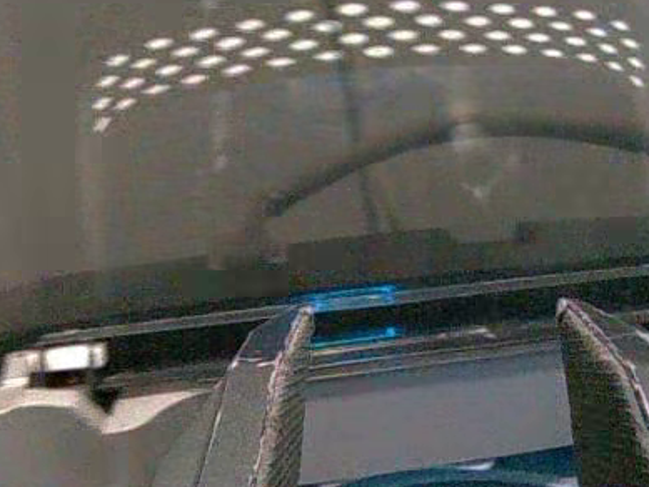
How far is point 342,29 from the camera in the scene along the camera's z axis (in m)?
0.31

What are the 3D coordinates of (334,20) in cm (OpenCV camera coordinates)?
(0.5, -10.2, 31.1)

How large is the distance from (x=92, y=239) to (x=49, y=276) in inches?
1.11

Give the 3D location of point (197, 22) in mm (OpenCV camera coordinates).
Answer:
(-57, -99, 307)

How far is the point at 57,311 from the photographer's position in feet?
1.11

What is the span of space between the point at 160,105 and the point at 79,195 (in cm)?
5.7

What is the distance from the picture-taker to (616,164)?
0.34m

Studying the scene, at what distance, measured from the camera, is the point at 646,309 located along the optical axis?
0.35 meters

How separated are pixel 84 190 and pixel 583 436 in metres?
0.28

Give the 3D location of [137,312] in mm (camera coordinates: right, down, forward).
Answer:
(-93, 34, 341)

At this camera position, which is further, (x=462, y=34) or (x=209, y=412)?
(x=462, y=34)

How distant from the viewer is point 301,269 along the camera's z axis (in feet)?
1.13

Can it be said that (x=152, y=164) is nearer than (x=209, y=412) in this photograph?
No

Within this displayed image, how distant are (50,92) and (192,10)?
73mm

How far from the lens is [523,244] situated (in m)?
0.35

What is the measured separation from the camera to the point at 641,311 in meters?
0.35

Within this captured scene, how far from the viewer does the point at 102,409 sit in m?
0.31

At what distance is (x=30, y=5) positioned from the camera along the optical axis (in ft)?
0.98

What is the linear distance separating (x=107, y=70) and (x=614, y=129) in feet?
0.81

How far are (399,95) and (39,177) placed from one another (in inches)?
6.77
